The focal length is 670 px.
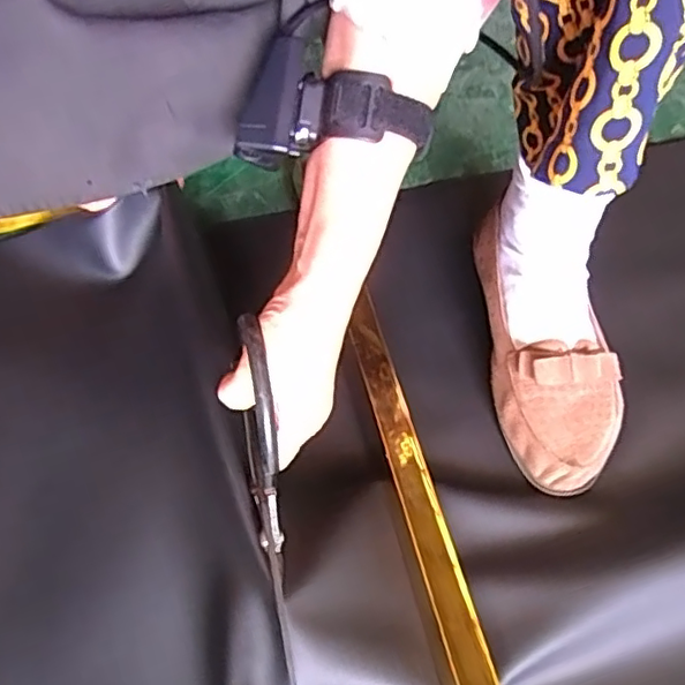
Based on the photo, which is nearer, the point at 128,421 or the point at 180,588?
the point at 180,588

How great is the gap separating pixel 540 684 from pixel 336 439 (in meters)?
0.210

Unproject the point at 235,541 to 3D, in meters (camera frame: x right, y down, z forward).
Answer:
(-0.066, 0.124, 0.416)

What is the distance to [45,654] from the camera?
1.459 feet

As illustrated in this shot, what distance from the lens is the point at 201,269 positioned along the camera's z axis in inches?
20.94

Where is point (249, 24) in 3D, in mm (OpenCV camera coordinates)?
(-57, -193, 414)

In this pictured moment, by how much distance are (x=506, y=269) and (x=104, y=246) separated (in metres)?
0.334

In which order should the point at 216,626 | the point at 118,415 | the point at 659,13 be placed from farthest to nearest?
the point at 118,415, the point at 216,626, the point at 659,13

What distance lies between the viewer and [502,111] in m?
0.695

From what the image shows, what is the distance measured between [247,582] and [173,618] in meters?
0.073

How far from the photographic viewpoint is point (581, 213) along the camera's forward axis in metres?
0.478

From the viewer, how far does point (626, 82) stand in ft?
0.974

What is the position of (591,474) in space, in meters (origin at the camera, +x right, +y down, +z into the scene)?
(0.176, 0.094, 0.477)

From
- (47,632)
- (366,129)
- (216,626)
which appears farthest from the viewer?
(47,632)

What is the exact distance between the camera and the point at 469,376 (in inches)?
21.37

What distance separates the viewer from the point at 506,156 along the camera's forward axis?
66.2 cm

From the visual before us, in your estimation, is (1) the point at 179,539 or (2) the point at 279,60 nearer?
(2) the point at 279,60

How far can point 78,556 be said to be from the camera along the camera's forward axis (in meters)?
0.471

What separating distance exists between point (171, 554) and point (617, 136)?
0.366 meters

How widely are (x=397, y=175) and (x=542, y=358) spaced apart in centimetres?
17.6

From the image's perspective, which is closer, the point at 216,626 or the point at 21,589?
the point at 216,626

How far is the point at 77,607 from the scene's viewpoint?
0.456 meters

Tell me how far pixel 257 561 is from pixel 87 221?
13.21 inches
